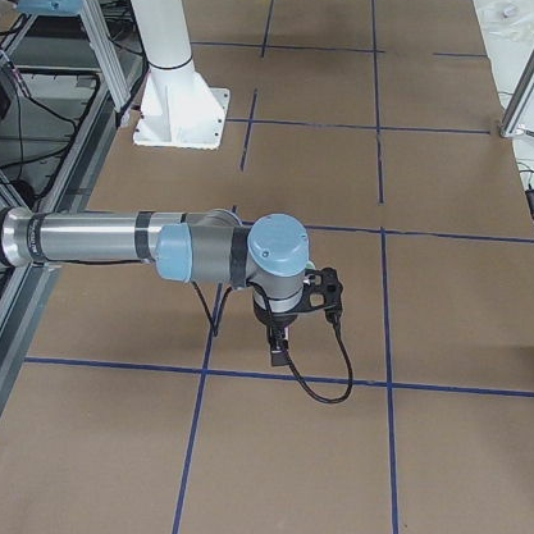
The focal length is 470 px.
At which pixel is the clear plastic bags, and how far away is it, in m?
(507, 21), 1.954 m
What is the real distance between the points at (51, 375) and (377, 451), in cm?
70.2
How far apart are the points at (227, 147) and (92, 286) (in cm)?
55.4
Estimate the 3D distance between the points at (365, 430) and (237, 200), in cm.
67.4
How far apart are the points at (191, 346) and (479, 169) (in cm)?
93.7
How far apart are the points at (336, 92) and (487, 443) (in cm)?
112.1
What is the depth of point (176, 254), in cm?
59.1
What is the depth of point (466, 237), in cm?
122.9
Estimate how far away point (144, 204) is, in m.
1.295
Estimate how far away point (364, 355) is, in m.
1.046
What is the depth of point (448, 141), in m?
1.441
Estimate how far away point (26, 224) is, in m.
0.719
